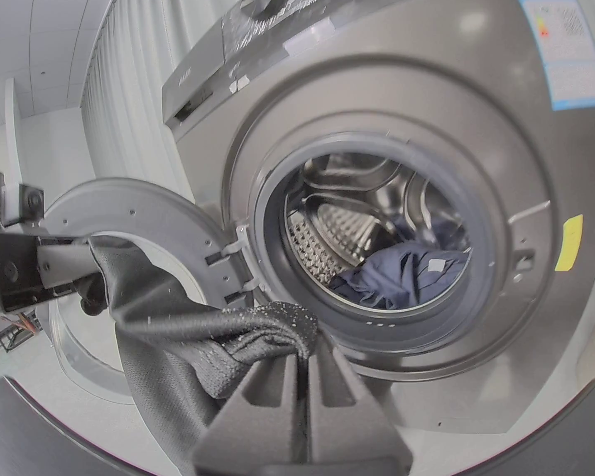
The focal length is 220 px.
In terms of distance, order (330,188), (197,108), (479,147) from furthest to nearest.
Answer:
(330,188) → (197,108) → (479,147)

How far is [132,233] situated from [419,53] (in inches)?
16.78

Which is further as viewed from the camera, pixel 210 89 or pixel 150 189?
pixel 150 189

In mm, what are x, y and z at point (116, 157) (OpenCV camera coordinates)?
(-2130, -868, 1938)

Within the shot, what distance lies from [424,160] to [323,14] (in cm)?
17.2

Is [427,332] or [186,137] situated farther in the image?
[186,137]

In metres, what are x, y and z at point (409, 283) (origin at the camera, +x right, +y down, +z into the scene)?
(0.231, 0.099, 0.418)

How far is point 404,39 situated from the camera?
0.404 ft

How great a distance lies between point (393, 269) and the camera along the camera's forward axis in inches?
17.64

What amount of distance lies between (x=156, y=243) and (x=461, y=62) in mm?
433

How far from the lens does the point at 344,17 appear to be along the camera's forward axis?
0.434 feet

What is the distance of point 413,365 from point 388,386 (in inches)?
3.32

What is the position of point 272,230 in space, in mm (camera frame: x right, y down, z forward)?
(-41, -13, 352)

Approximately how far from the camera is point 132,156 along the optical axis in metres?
1.626

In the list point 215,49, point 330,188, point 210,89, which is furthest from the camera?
point 330,188

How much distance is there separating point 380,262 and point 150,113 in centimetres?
170.4

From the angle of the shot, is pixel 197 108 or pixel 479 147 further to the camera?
pixel 197 108

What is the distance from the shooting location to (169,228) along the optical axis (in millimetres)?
308

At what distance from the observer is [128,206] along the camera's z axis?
0.917 ft

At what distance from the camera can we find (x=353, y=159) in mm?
502

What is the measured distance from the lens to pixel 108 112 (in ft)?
5.553

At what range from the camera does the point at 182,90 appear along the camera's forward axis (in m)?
0.276

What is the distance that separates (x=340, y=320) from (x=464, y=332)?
20.7 centimetres
